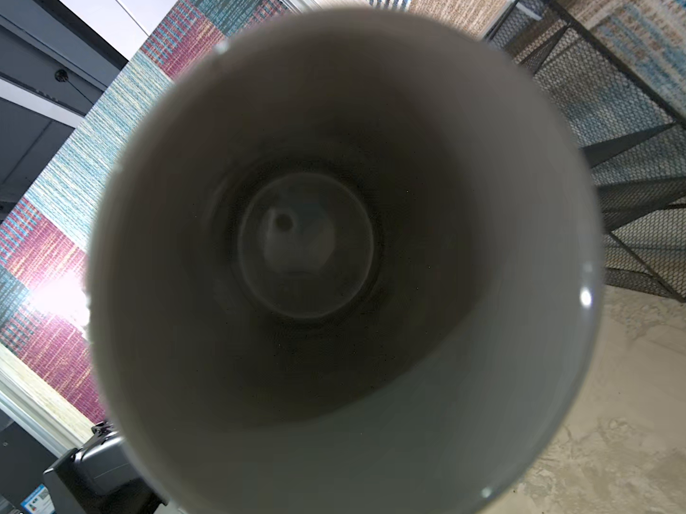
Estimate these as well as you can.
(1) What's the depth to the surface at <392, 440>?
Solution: From where the picture was taken, the surface at <392, 440> is about 2.6 in away.
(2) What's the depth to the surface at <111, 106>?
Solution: From where the picture was taken, the surface at <111, 106> is about 26.2 in away.
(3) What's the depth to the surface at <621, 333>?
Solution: From where the picture was taken, the surface at <621, 333> is about 17.7 in away.
